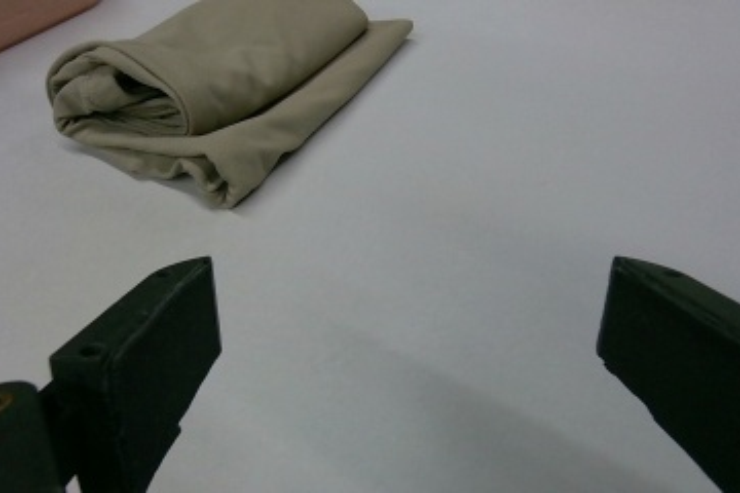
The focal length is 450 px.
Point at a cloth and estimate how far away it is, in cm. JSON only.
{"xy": [210, 87], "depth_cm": 20.8}
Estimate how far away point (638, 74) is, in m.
0.244
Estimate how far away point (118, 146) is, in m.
0.227
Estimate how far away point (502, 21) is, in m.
0.299
